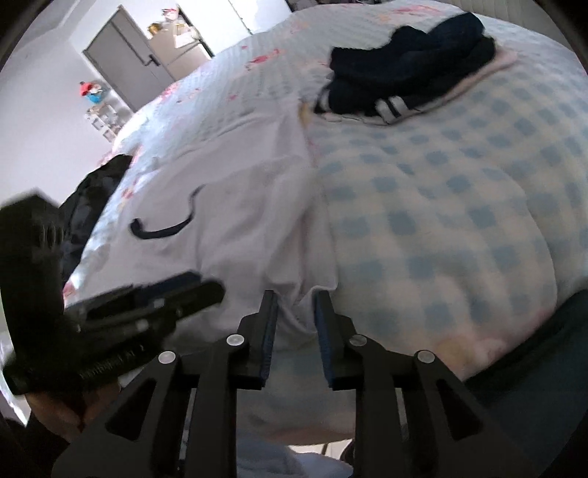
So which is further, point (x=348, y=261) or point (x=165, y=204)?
point (x=165, y=204)
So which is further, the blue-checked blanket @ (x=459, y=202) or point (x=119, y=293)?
point (x=119, y=293)
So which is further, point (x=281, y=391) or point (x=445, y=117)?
point (x=445, y=117)
